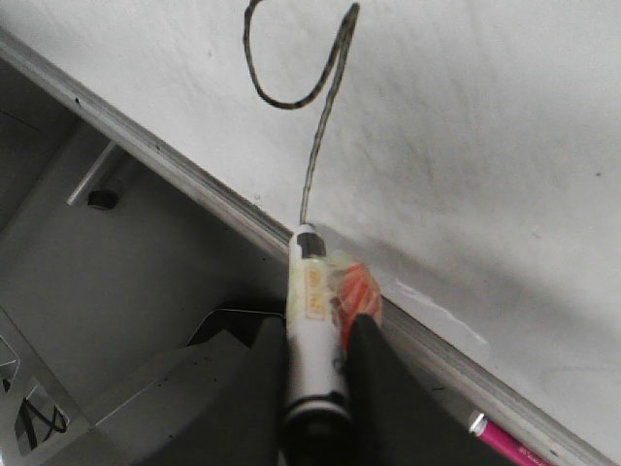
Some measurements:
depth of the spot at pixel (474, 442)
about 66 millimetres
What depth would a depth sensor at the camera report for the spot at pixel (308, 213)?
about 218 millimetres
does the spot at pixel (453, 271) sit closer to the lens than the spot at pixel (55, 238) does
yes
The spot at pixel (552, 418) is how far from the camera?
about 197 millimetres
Is the spot at pixel (237, 402) farther from the camera than the spot at pixel (442, 172), or is it the other way around?
the spot at pixel (442, 172)
Measure how far the spot at pixel (453, 271) and the spot at pixel (55, 238) are from each other.
about 1456 millimetres
